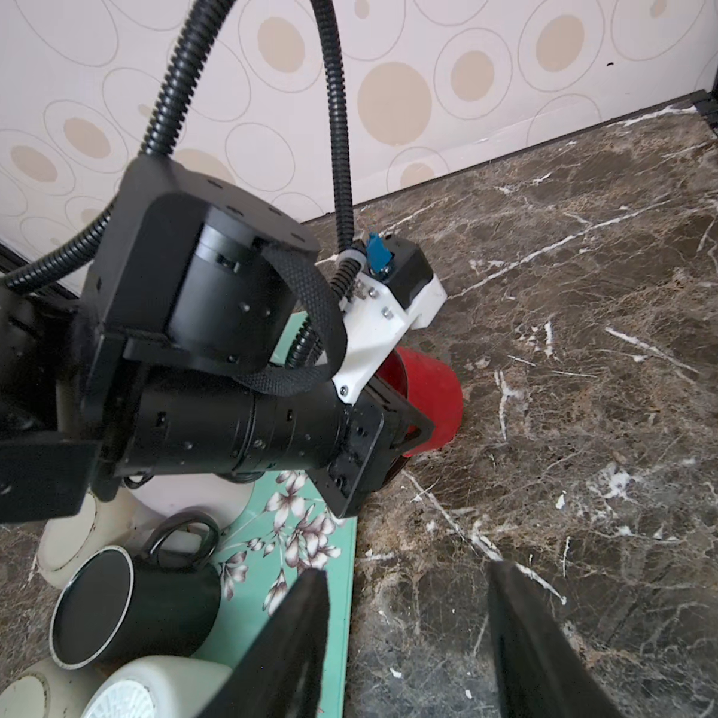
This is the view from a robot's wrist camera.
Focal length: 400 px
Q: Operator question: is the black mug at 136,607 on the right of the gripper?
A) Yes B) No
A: B
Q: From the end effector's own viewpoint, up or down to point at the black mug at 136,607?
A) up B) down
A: B
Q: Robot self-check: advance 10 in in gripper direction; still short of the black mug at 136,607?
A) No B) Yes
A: A
